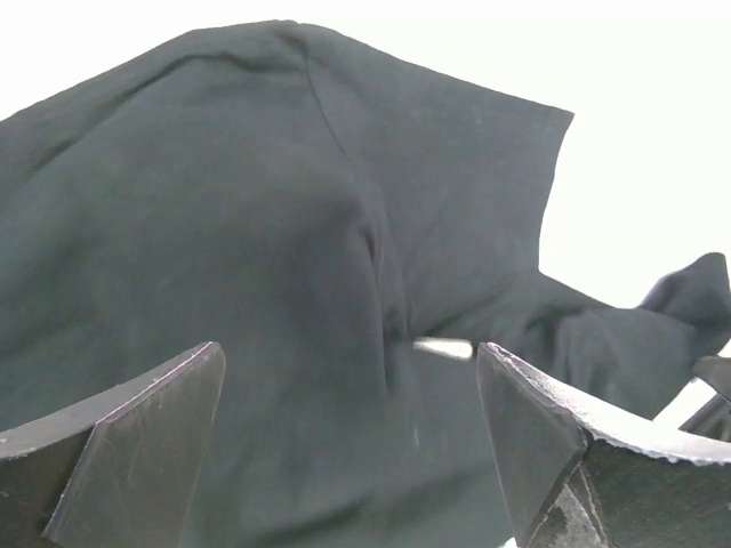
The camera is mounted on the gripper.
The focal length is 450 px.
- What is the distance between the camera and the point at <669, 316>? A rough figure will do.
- 35 cm.
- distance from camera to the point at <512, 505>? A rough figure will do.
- 11 cm.
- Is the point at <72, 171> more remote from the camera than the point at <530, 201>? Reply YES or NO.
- NO.
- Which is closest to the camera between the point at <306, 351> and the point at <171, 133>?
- The point at <171, 133>.
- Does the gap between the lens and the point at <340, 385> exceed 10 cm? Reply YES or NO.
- YES.
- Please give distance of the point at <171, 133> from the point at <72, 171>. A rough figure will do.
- 5 cm.
